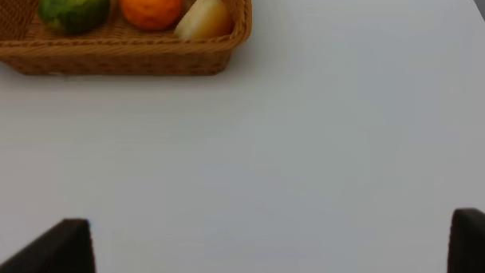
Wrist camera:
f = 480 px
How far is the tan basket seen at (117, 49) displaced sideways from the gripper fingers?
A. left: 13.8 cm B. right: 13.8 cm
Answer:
A.
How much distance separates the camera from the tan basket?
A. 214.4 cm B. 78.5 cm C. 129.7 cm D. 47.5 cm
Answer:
D.
